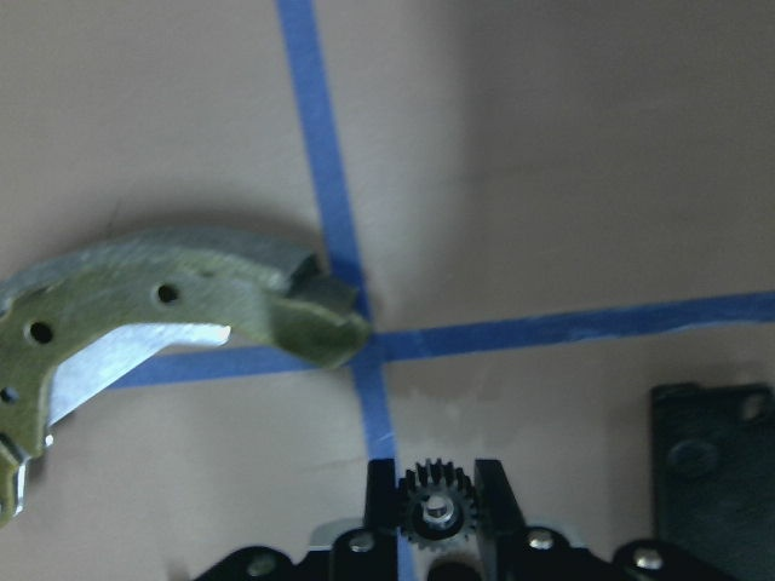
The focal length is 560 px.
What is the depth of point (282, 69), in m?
0.160
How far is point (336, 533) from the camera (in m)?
0.197
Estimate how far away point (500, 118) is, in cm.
16.0
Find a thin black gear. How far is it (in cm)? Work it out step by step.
Location: (440, 478)
Endpoints: (401, 507), (475, 502)
Size in the image = √((475 - 401)² + (507 - 502)²) = 74 px
Actual size ≈ 1.8 cm
Depth = focal length × actual size / size in the image = 560 × 1.8 / 74 = 13.6 cm
